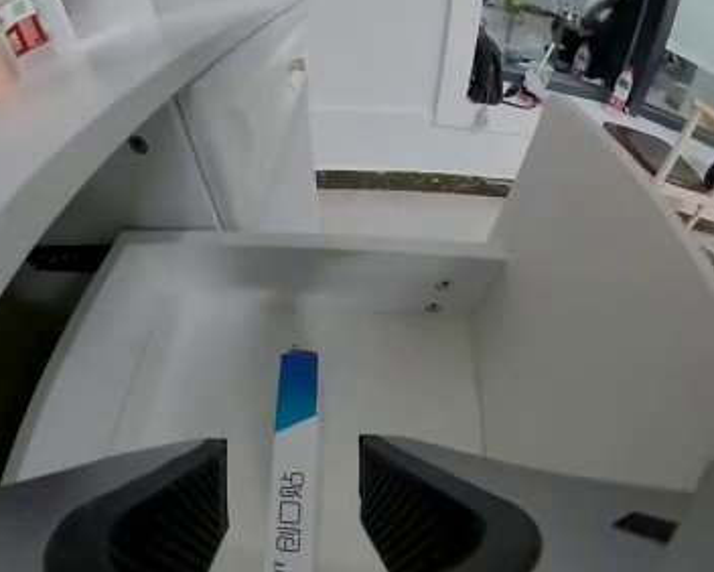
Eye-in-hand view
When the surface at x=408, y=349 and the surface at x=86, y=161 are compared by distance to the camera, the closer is the surface at x=86, y=161.
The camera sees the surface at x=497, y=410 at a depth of 21.1 centimetres.
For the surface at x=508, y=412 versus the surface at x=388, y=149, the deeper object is the surface at x=388, y=149.
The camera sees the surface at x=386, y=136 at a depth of 113.7 centimetres.
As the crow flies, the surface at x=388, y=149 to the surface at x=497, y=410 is 115.9 centimetres.
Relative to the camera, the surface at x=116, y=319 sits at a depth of 19.1 centimetres.
